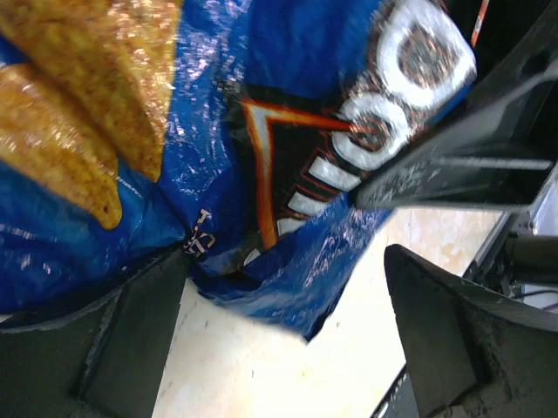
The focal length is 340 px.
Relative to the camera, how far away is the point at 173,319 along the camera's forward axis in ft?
0.435

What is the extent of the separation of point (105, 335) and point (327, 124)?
0.301 feet

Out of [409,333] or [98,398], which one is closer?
[98,398]

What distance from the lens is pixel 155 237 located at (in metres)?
0.124

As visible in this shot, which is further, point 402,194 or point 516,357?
point 402,194

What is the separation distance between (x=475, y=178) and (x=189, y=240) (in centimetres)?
12.4

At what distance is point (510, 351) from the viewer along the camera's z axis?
0.215ft

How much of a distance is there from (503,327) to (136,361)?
97mm

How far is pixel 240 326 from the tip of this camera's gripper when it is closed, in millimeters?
54

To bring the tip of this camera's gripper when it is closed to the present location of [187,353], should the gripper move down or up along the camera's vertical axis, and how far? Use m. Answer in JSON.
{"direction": "down", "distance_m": 0.047}

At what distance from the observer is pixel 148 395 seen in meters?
0.110

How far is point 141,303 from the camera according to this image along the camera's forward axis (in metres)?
0.105

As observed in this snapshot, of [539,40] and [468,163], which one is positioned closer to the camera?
[539,40]

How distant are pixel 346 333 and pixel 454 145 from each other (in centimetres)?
14.7

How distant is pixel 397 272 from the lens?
0.432 ft

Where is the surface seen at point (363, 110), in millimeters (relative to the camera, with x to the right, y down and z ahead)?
(27, -33, 114)

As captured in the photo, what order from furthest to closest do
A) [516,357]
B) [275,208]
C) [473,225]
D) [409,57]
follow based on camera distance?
[473,225], [275,208], [409,57], [516,357]

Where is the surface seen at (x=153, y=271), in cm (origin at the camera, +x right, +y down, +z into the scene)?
(-4.4, 2.1, 11.5)

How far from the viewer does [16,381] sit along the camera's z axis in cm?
5.9

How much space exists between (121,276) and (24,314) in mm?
31

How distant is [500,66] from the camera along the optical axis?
120 millimetres

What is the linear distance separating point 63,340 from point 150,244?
5.8 centimetres

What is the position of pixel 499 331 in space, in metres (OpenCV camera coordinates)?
(0.044, 0.025, 0.069)

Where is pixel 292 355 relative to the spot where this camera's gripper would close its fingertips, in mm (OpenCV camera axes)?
(4, 66, 49)

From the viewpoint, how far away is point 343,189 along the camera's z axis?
13.3cm

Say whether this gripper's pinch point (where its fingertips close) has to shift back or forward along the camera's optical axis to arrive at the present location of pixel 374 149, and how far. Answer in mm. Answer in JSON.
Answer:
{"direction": "back", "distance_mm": 28}

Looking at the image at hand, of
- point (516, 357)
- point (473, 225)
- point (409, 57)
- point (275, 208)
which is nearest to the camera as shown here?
point (516, 357)
